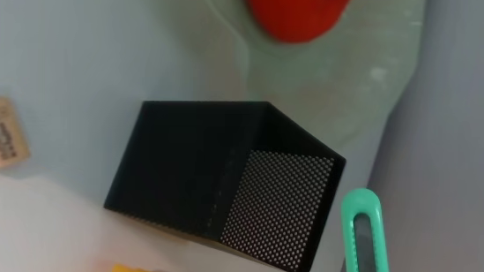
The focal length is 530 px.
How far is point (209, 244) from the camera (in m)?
0.295
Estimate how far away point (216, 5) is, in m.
0.357
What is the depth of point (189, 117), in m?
0.293
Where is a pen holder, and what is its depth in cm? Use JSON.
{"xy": [227, 200], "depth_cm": 24.9}
